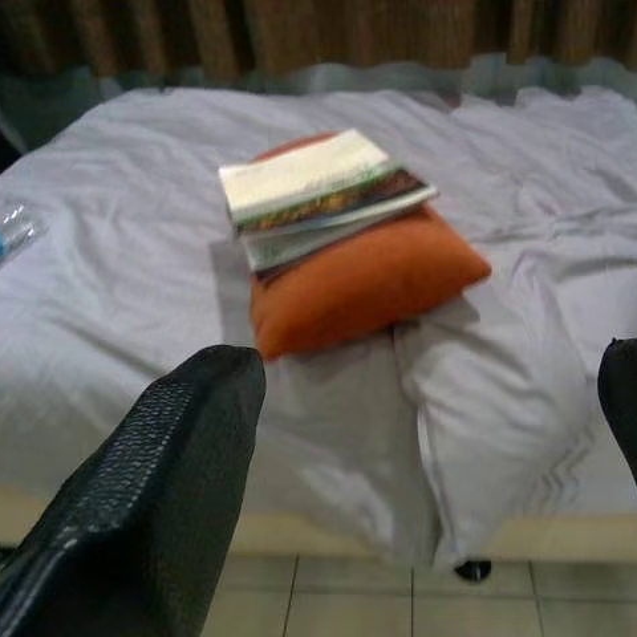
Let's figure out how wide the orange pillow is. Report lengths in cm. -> 9.3
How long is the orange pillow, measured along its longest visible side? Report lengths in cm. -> 21.4
